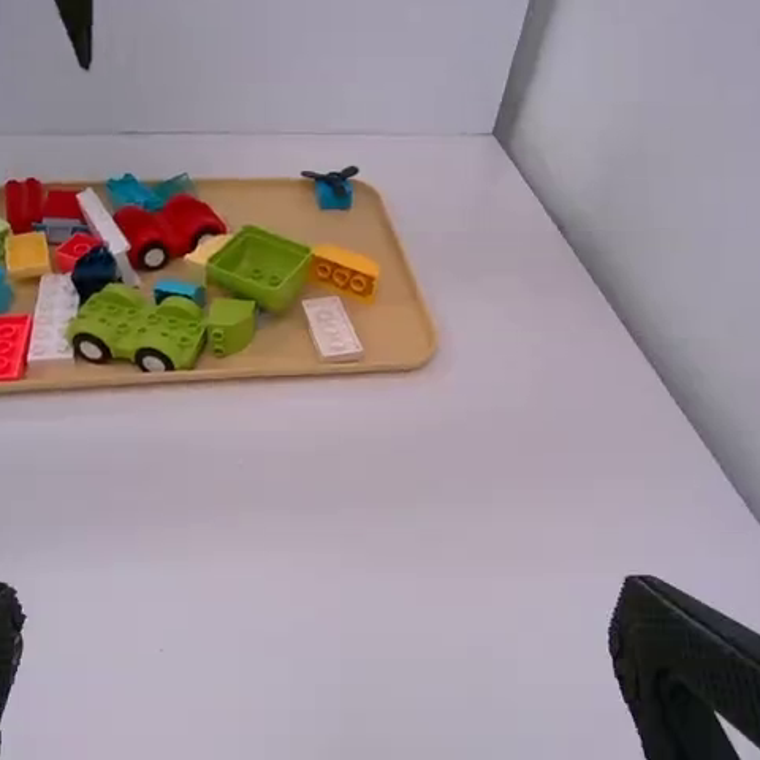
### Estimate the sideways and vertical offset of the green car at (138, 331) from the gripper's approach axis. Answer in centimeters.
Left 13.2 cm, then down 8.8 cm.

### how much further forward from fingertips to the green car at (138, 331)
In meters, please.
0.352 m.

